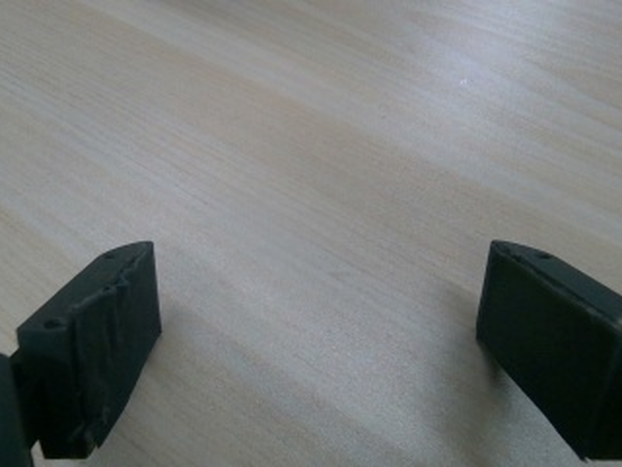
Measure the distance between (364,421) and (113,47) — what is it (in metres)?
0.149

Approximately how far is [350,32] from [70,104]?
10.3 cm

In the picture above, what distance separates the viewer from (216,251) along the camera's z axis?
4.41 inches

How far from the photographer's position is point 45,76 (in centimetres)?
14.0

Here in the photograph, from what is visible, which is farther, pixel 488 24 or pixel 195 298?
pixel 488 24

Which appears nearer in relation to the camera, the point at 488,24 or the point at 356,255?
the point at 356,255

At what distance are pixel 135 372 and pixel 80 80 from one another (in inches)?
4.35

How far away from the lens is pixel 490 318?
0.089 meters

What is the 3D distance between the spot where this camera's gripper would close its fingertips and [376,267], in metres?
0.017

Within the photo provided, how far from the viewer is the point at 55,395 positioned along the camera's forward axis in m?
0.058

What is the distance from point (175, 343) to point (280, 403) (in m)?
0.029

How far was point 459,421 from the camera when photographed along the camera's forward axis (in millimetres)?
96

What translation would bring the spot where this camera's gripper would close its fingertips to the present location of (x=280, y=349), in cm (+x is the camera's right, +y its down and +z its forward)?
(-0.8, 2.1, -1.2)

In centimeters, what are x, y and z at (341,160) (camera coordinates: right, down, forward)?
(0.9, -2.2, 12.9)

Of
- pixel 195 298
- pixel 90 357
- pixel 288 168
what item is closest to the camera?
pixel 90 357

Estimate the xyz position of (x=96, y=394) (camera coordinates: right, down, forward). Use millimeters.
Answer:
(-33, 25, 62)

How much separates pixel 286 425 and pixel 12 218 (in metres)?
0.093

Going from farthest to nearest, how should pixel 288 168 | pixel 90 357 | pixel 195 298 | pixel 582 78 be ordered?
pixel 582 78
pixel 288 168
pixel 195 298
pixel 90 357

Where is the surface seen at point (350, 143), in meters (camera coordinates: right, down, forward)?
(0.012, -0.028, 0.133)

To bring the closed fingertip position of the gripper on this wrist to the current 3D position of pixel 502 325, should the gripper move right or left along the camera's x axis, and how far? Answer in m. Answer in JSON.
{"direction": "right", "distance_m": 0.036}

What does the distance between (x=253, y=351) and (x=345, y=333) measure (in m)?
0.022

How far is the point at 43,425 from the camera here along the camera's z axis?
5.8 cm

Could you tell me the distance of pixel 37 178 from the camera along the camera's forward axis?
120 millimetres

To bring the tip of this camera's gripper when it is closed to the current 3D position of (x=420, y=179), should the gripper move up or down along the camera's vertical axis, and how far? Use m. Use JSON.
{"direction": "up", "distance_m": 0.022}

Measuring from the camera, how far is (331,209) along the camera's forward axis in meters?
0.121

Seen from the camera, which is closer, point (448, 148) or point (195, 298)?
point (195, 298)

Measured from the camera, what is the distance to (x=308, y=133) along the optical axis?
0.439 feet
